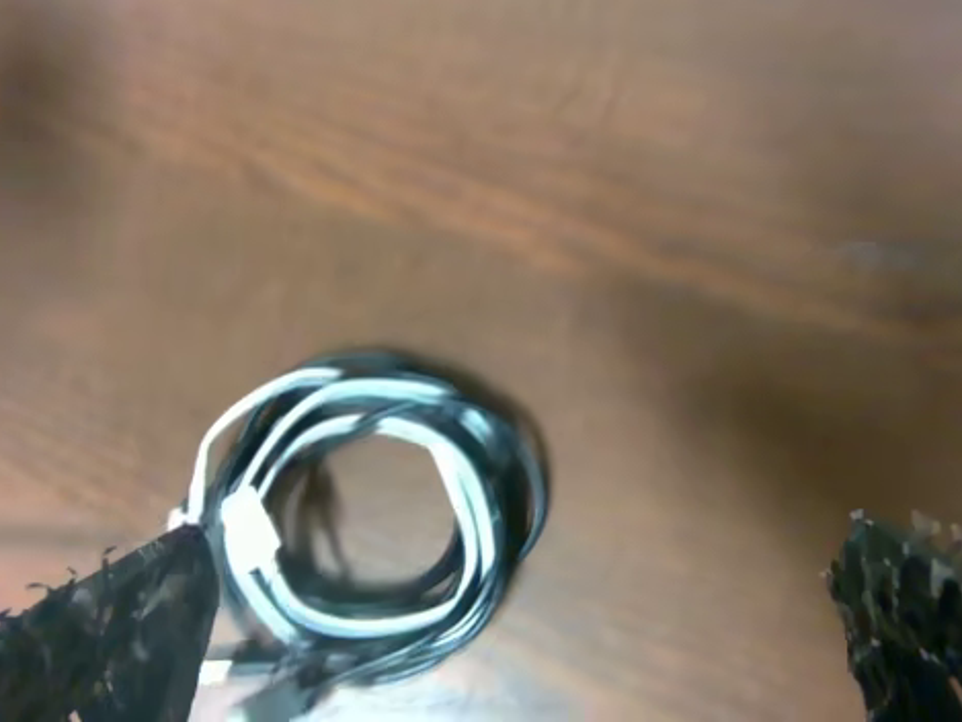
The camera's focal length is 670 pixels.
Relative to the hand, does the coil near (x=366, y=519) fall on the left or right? left
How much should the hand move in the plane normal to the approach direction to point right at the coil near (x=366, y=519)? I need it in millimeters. 65 mm to the left, 117 mm down
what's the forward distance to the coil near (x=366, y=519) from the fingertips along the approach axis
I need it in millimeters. 161 mm
